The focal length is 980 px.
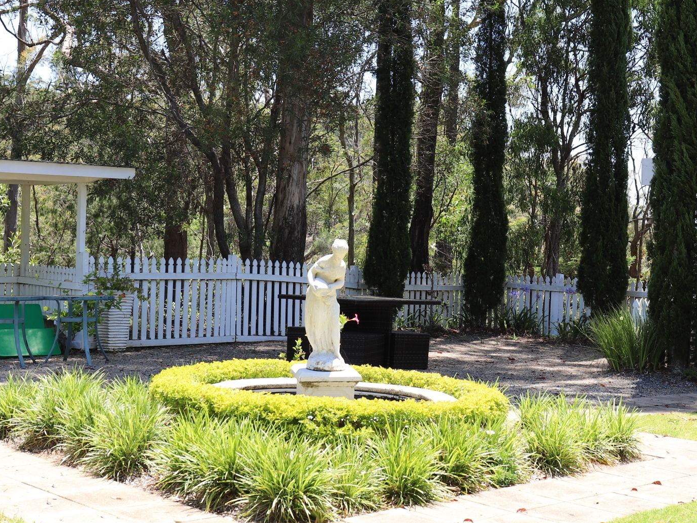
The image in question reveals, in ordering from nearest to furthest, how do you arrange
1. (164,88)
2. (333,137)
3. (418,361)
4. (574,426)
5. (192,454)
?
(192,454) → (574,426) → (418,361) → (164,88) → (333,137)

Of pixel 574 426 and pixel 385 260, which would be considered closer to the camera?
pixel 574 426

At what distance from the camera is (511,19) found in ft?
67.0

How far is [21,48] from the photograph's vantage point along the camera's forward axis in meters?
25.4

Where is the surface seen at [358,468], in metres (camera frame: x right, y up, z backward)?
(0.06, -1.27, -6.09)

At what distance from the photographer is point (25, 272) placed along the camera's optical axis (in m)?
15.5

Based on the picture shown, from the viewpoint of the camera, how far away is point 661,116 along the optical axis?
12.8 metres

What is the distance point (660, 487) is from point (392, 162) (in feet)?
41.1

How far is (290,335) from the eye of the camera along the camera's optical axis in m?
11.6

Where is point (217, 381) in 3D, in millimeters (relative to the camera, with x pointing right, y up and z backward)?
(-1135, -1039, -8541)

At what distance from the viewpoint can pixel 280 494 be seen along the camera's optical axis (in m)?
5.59

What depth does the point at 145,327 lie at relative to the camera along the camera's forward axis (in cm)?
1457

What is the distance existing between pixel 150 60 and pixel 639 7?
9909 mm

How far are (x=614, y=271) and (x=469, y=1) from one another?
266 inches

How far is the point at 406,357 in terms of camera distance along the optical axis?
40.2 ft

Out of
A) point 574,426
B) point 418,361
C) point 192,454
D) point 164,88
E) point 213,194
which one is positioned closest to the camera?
point 192,454

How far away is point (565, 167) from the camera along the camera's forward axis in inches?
770

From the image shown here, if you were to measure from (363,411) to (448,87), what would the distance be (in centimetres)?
1248

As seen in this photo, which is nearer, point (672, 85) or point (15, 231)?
point (672, 85)

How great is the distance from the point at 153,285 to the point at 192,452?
8.51 meters

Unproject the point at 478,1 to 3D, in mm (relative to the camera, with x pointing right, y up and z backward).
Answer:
(2678, 5334, -19778)

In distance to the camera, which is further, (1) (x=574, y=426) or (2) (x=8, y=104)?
(2) (x=8, y=104)

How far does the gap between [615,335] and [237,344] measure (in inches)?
228
